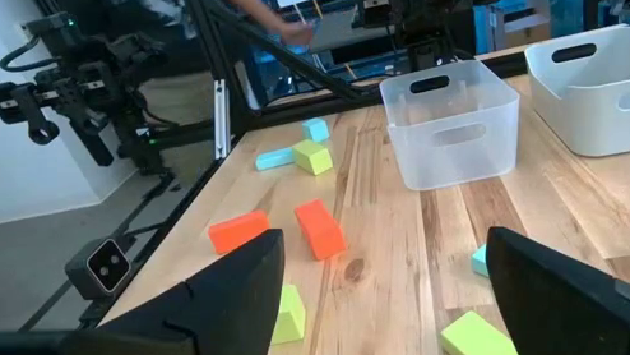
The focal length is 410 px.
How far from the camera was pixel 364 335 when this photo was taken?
30.7cm

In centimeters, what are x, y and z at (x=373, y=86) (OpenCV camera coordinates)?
(11.3, -17.6, 79.2)

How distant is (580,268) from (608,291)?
1.0 centimetres

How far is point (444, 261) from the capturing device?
1.146ft

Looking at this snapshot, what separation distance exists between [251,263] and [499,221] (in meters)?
0.34

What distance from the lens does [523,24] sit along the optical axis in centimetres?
318.3

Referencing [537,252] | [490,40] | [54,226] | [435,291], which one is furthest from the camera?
[490,40]

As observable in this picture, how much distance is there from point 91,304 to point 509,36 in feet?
11.64

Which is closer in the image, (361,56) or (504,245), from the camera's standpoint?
(504,245)

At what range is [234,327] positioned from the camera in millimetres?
73

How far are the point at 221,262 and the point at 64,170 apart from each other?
3.26 metres

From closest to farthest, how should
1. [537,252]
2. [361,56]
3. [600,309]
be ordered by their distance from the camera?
[600,309], [537,252], [361,56]

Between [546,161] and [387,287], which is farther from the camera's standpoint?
[546,161]

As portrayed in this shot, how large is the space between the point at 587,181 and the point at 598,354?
0.39 metres

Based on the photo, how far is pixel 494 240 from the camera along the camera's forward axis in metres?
0.10

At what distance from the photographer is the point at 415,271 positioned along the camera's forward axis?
0.35 m

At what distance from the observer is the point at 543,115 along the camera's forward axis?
20.28 inches

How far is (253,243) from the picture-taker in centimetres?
9.7

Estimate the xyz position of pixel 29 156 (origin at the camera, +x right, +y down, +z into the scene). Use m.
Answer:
(-1.854, -0.139, 2.856)

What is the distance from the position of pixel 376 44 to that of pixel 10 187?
2971mm

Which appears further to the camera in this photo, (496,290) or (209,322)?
(496,290)

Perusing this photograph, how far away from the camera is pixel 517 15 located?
10.656 ft

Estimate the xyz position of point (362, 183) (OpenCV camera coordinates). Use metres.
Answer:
(0.060, 0.007, 0.509)
